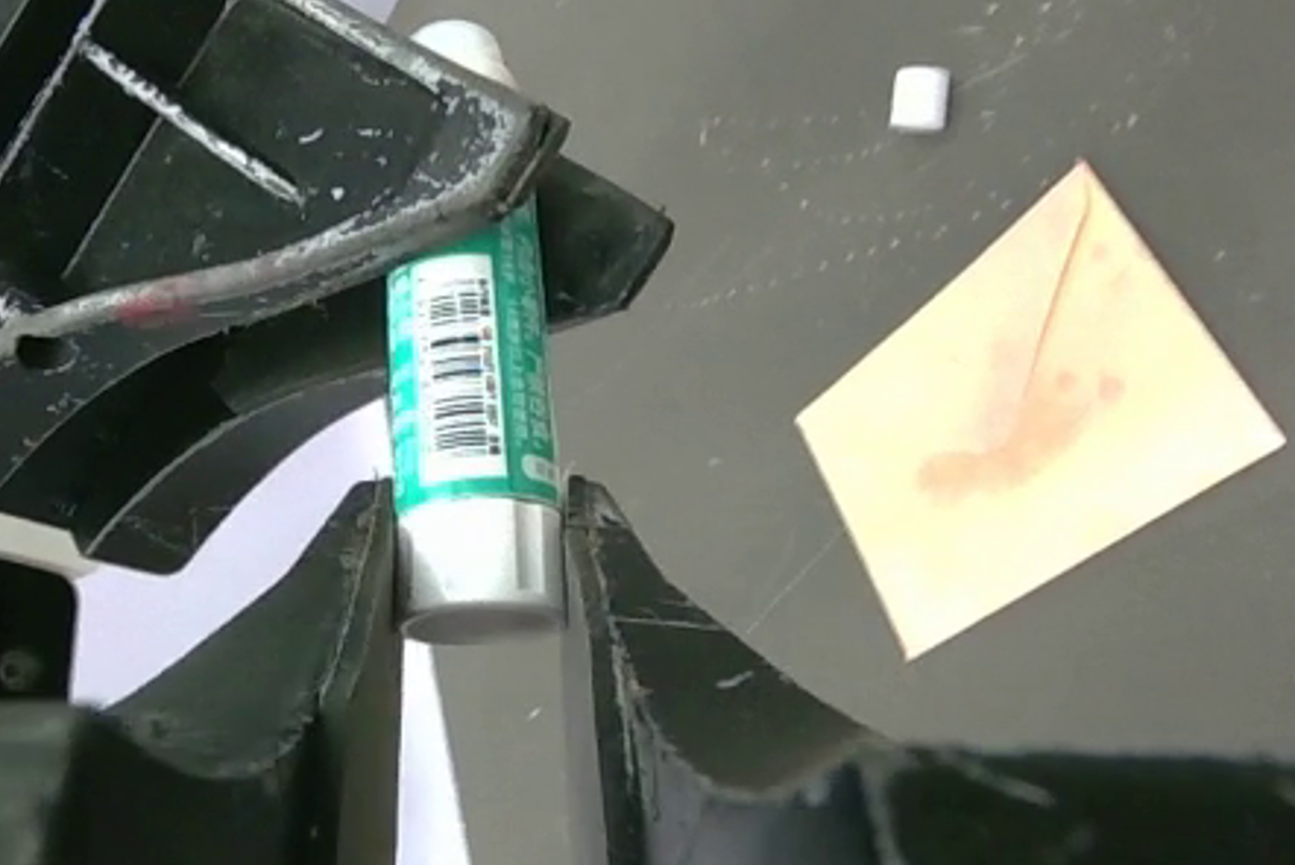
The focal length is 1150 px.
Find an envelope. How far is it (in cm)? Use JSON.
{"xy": [1056, 406], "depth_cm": 39.3}
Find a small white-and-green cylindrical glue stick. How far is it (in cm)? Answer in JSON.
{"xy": [470, 335], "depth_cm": 13.2}
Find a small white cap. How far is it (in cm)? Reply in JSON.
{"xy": [918, 107], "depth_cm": 43.5}
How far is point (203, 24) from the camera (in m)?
0.17
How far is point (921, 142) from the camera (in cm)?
45.1
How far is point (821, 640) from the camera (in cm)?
48.5
